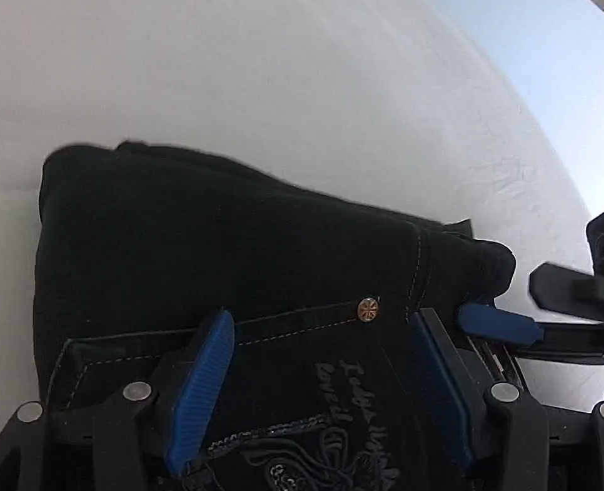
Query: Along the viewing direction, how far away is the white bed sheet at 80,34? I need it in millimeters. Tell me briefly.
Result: Around 212mm.
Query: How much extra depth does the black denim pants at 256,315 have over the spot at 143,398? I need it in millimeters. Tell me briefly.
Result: Around 70mm deeper.
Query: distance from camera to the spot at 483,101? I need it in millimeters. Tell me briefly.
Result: Estimated at 483mm.
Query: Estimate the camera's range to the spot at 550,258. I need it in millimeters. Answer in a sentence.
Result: That's 359mm.
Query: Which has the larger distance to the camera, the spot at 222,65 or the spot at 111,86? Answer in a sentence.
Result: The spot at 222,65 is further.
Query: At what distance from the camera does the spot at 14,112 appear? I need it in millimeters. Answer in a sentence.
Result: The camera is 165mm from the spot at 14,112.
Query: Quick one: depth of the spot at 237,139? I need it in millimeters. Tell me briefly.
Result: Estimated at 236mm.
